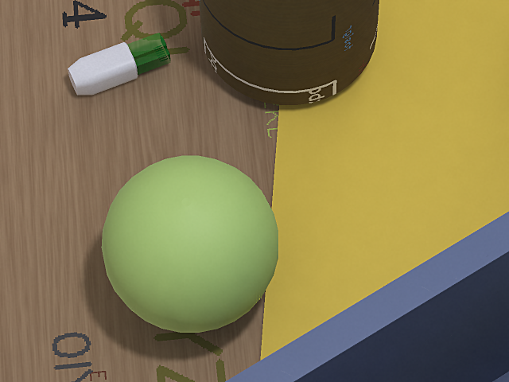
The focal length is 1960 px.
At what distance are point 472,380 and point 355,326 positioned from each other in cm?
11.5

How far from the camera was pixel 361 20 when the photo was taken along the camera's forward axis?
764 mm

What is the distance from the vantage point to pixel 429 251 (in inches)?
30.29

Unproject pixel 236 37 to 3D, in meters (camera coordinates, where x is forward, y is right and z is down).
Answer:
(0.762, -0.007, -0.060)

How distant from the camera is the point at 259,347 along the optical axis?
753mm

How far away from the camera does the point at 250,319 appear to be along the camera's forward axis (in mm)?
759

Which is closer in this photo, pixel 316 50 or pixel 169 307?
pixel 169 307

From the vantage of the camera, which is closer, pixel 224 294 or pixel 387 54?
pixel 224 294

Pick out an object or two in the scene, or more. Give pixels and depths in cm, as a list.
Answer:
- ball [190,243]: 70.4 cm

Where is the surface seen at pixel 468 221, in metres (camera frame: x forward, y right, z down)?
(0.776, 0.085, 0.012)

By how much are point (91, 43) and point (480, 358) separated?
224 millimetres

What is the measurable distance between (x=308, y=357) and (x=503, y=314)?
96 millimetres

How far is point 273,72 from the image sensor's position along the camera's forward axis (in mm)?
774

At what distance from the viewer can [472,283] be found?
640 mm

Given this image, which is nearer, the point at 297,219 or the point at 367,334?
the point at 367,334

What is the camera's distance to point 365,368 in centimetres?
64.4

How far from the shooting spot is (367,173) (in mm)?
787

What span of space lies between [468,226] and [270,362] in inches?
7.10
